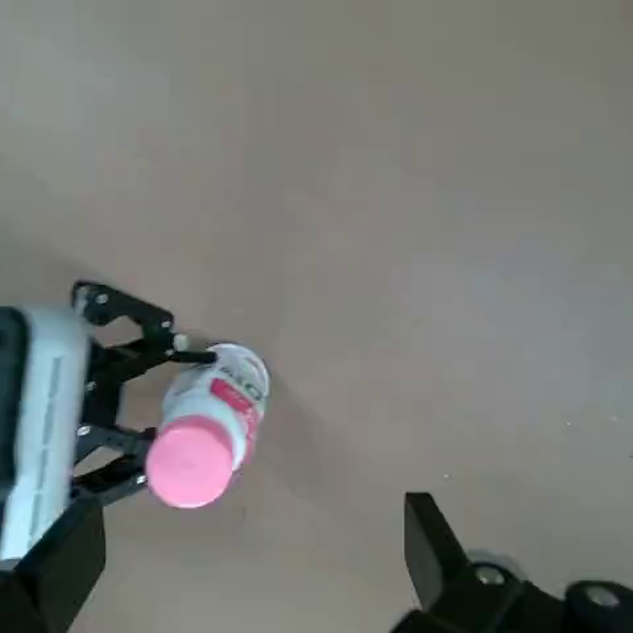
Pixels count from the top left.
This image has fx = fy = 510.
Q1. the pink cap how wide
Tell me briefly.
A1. For the pink cap, the width is 0.038 m.

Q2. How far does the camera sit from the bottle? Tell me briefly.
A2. The range from the camera to the bottle is 0.260 m.

